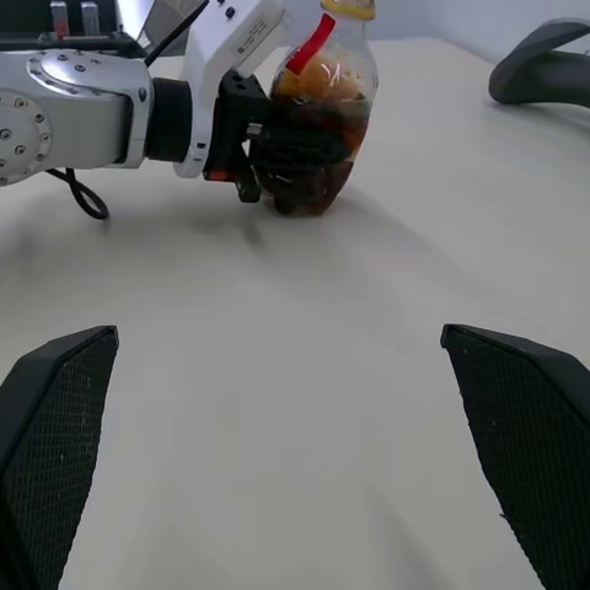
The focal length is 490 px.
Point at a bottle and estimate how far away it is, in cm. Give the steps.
Position in the image: (325, 86)
Endpoints: (271, 96), (369, 115)
Span in pixels = √((369 - 271)² + (115 - 96)²) = 100 px
Real span ≈ 6.6 cm
Distance from the camera = focal length · real span / span in pixels = 490 · 6.6 / 100 = 32.3 cm
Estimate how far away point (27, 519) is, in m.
0.061
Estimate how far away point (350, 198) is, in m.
0.374
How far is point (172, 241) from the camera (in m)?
0.324
